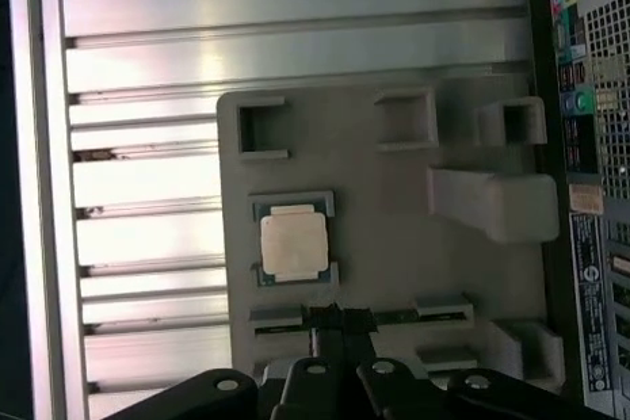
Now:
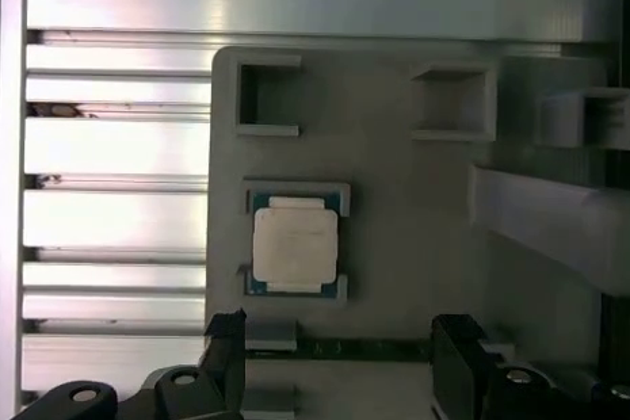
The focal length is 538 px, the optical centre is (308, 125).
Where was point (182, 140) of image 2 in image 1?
[196, 169]
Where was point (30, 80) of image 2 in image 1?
[74, 133]
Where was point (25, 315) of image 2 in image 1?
[85, 321]
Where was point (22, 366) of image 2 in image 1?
[86, 362]
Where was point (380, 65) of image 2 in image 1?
[347, 96]
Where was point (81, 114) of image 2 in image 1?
[115, 156]
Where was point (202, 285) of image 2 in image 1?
[223, 283]
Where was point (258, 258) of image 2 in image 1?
[266, 256]
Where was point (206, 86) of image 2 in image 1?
[212, 125]
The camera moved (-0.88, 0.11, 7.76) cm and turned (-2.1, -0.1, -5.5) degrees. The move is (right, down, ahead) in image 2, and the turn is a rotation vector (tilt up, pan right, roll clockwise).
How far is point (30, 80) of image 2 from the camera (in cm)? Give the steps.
Same point in image 1: (74, 133)
Lens distortion: small
With the camera's turn undone = (74, 133) rotated by (2.1, 0.1, 5.5) degrees = (76, 91)
Parallax in x = 76 - 30 = 46 px
Pixels from centre = 76 - 308 = -232 px
Depth = (focal length · move right - pixels from centre · move ahead) / parallax = (538 · (-0.88) - (-232) · 7.76) / 46 = (-473.44 - (-1800.32)) / 46 = 1326.88 / 46 = 28.8 cm
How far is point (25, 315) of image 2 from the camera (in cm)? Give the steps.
Same point in image 1: (85, 321)
Lens distortion: small
With the camera's turn undone = (85, 321) rotated by (2.1, 0.1, 5.5) degrees = (72, 277)
Parallax in x = 72 - 25 = 47 px
Pixels from centre = 72 - 308 = -236 px
Depth = (focal length · move right - pixels from centre · move ahead) / parallax = (538 · (-0.88) - (-236) · 7.76) / 47 = (-473.44 - (-1831.36)) / 47 = 1357.92 / 47 = 28.9 cm
